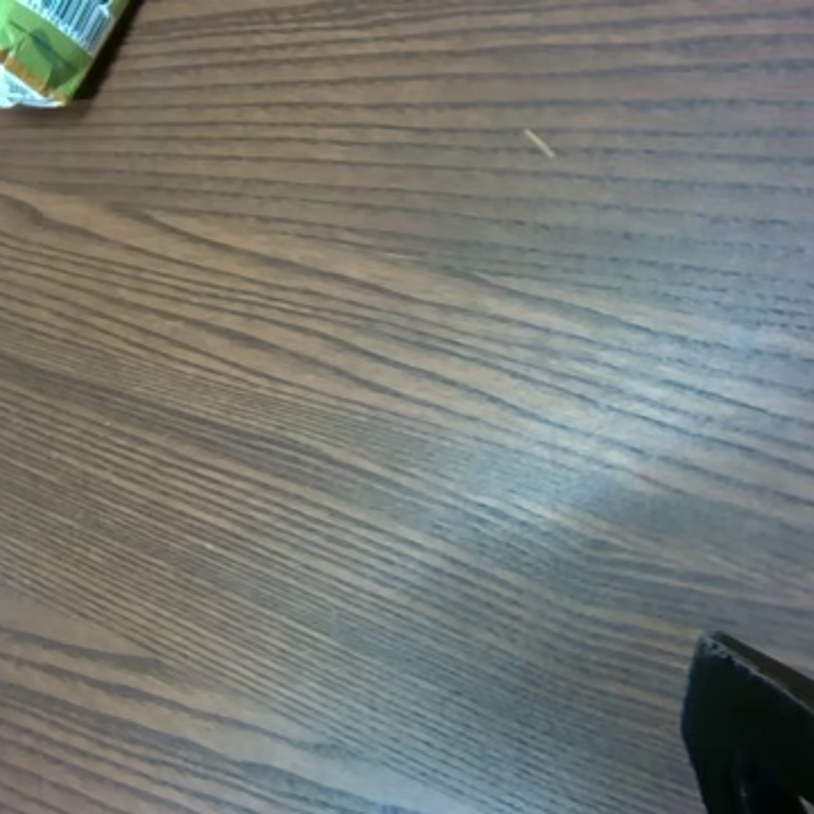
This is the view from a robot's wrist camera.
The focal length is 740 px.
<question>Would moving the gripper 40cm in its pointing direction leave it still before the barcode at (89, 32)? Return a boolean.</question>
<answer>False</answer>
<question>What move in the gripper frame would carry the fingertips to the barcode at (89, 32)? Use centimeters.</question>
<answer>The gripper should go 9.7cm to the left, 8.5cm up and 25.8cm forward.</answer>
